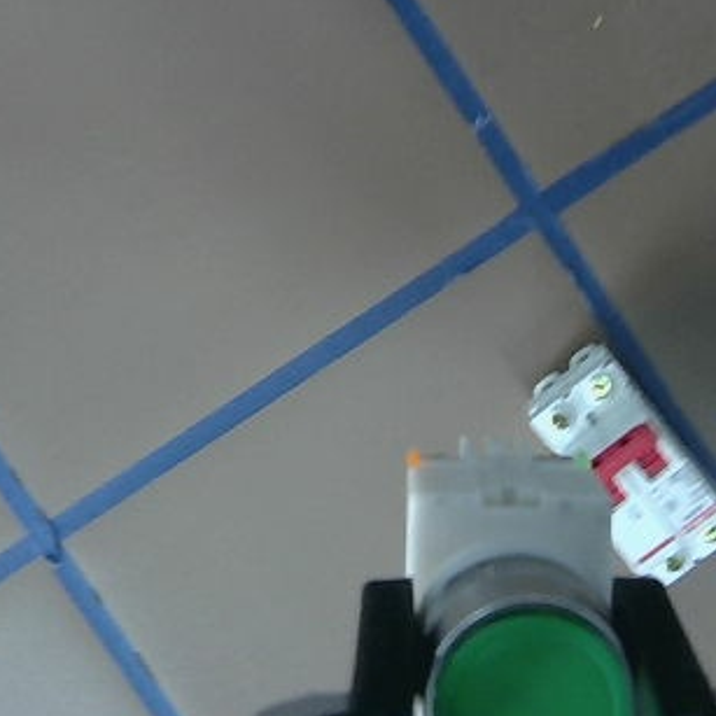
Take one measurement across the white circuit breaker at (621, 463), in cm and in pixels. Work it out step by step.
Real span: about 8.2 cm
Edges: (553, 373), (699, 564)
Span in the image = sqrt((699 - 553)^2 + (564 - 373)^2) = 240 px
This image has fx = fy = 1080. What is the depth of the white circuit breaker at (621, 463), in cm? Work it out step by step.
Depth = focal length * real span / span in the image = 1080 * 8.2 / 240 = 36.9 cm
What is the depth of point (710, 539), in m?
0.369
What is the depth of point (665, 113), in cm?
41.1
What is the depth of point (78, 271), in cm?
42.9
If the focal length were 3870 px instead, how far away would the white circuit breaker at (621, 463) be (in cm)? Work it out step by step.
Depth = focal length * real span / span in the image = 3870 * 8.2 / 240 = 132.2 cm
